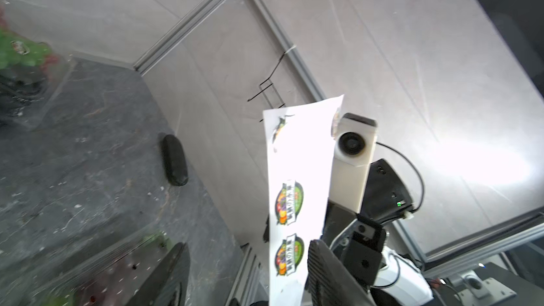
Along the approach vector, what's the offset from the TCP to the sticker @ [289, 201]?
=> 1.9 centimeters
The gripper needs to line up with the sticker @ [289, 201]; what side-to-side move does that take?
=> 2.0 centimeters right
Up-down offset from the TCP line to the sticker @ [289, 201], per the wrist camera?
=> 1.2 centimeters up
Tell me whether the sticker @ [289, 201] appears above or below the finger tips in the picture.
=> above
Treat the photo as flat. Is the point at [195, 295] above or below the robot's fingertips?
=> below
